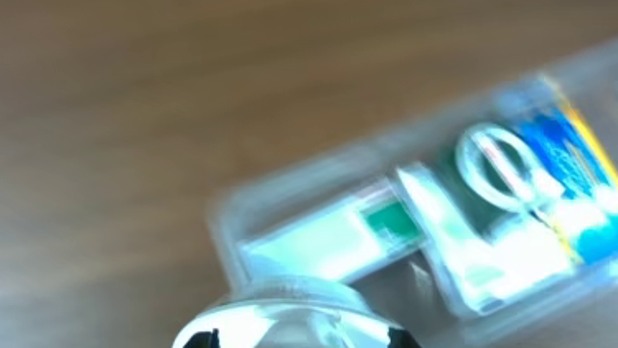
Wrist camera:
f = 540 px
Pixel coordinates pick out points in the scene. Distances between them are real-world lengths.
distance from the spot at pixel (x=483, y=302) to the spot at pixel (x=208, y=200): 207 millimetres
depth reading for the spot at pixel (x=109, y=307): 372 millimetres
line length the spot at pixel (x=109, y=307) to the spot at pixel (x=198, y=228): 81 millimetres
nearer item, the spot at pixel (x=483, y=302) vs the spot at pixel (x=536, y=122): The spot at pixel (x=483, y=302)
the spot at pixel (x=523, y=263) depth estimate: 356 millimetres
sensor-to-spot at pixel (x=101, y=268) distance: 381 millimetres
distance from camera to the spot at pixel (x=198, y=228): 396 millimetres
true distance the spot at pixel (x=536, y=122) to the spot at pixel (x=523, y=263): 114 millimetres
